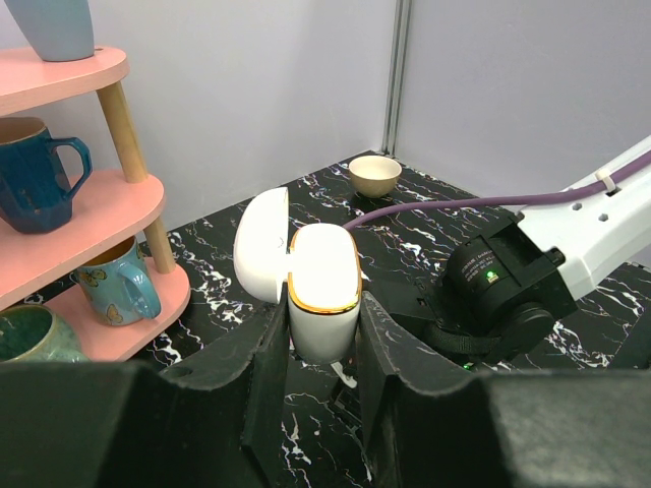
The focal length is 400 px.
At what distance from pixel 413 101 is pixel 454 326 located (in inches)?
33.35

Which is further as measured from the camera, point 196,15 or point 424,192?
point 424,192

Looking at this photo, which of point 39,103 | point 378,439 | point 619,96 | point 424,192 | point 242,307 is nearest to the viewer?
point 378,439

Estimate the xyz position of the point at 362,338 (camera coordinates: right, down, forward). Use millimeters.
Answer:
(10, 25, 108)

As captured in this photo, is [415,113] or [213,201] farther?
[415,113]

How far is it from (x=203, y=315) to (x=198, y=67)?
1.374ft

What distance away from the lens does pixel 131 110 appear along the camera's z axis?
0.634 m

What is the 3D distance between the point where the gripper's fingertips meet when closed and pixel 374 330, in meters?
0.051

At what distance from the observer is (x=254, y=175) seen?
0.869m

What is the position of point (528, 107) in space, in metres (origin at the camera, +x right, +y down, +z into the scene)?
(0.412, -0.288, 0.804)

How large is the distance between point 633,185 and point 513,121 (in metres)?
0.659

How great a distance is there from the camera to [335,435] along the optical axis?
18.33 inches

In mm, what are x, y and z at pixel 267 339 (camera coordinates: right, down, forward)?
(-14, 22, 94)

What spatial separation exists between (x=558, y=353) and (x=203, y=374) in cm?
61.7

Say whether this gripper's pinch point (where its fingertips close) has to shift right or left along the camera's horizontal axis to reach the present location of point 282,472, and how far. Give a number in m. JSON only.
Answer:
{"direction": "left", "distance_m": 0.047}

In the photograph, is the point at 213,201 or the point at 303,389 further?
the point at 213,201

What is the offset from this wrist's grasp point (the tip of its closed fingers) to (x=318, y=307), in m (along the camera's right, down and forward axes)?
(0.000, -0.002, -0.036)

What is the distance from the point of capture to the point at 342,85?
3.012 feet

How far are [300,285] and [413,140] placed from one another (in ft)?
3.332

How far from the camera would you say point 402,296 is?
295 mm

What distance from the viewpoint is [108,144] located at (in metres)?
0.630

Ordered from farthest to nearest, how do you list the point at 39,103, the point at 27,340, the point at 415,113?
the point at 415,113, the point at 27,340, the point at 39,103

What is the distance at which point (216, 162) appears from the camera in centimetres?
78.7

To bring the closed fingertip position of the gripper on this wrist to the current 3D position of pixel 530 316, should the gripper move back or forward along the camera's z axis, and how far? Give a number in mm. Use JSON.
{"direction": "forward", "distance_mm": 112}

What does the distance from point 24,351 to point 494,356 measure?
515mm

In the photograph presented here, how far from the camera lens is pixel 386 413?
6.8 cm

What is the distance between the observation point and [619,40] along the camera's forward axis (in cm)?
65.6
